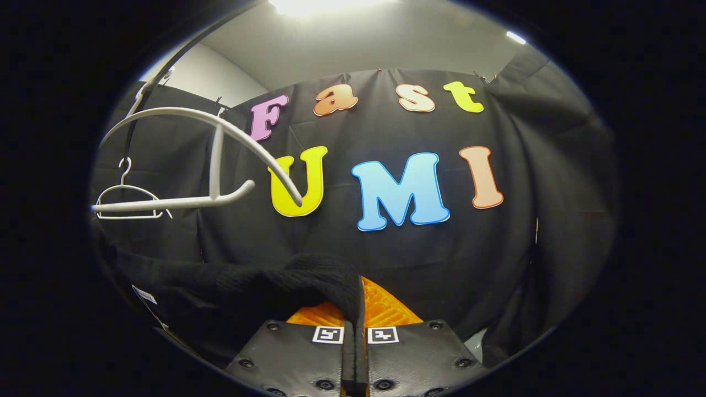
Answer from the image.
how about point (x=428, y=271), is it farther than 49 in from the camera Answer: No.
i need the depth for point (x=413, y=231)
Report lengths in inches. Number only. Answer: 23.6
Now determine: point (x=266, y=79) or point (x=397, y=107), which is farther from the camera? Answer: point (x=266, y=79)
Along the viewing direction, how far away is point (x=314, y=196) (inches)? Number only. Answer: 26.3
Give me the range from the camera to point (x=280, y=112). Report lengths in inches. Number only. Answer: 30.4
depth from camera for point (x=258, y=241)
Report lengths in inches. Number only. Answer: 25.7
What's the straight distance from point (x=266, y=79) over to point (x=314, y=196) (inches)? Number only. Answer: 96.1
